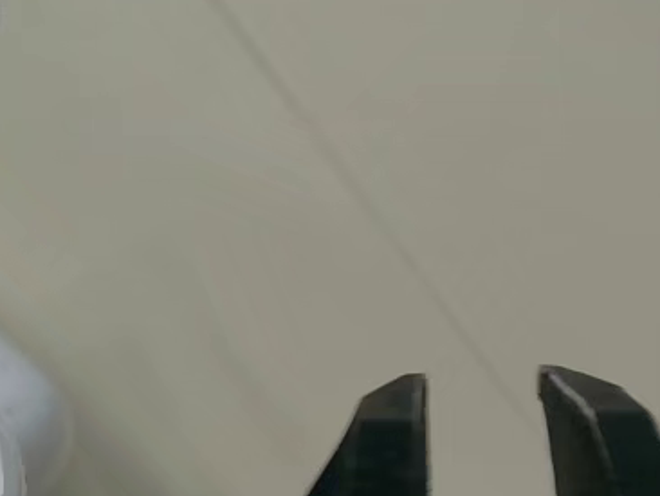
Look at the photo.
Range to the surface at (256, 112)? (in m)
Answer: 0.427 meters, roughly.
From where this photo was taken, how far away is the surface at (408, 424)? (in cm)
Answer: The camera is 7.4 centimeters from the surface at (408, 424).
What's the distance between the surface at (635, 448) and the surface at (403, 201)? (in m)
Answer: It comes to 0.320 meters.
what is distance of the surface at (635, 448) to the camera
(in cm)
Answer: Close to 6.6 centimeters.
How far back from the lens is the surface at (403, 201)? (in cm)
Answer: It's roughly 38.2 centimeters from the lens.
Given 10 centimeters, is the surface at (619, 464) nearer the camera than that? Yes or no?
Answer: Yes
